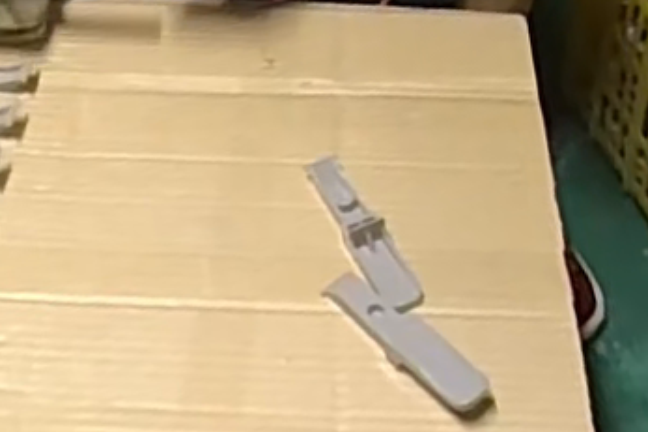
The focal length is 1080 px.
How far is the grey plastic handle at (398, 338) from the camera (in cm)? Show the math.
Endpoints: (335, 281), (488, 408)
Physical size ~ 9.6 cm
Apparent size = sqrt((488 - 335)**2 + (408 - 281)**2) = 199 px
Distance = focal length * physical size / apparent size = 1080 * 9.6 / 199 = 52.1 cm
